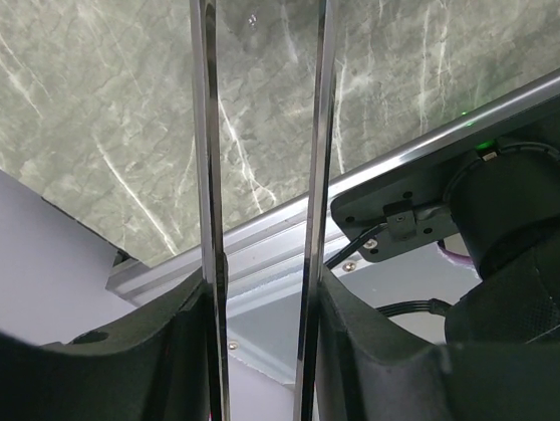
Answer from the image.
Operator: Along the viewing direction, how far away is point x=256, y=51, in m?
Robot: Its depth is about 0.193 metres.
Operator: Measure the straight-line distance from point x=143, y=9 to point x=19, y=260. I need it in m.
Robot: About 0.194 metres apart.
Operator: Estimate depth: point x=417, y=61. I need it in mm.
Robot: 197 millimetres or so.
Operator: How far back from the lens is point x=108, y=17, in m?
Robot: 0.181 metres, roughly.
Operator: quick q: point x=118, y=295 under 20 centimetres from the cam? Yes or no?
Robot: No
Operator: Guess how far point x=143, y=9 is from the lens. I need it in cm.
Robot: Close to 17.9 centimetres.
